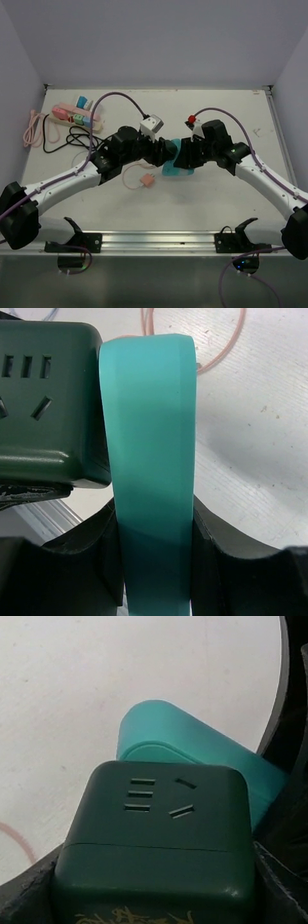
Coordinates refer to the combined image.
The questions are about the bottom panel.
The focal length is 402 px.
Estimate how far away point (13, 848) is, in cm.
31.5
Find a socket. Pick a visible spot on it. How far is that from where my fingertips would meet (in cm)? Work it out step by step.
Where the fingertips would meet: pixel (162, 847), depth ≈ 14.8 cm
Socket: pixel (157, 809), depth ≈ 12.2 cm
Ahead = object depth - fingertip depth = 12.2 - 14.8 = -2.6 cm
Right of the fingertips ≈ 0.0 cm
Down from the fingertips ≈ -1.6 cm
Distance = √(ahead² + right² + down²) = √((-2.6)² + 0.0² + (-1.6)²) = 3.1 cm
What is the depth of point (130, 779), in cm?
13.3
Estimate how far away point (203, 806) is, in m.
0.123
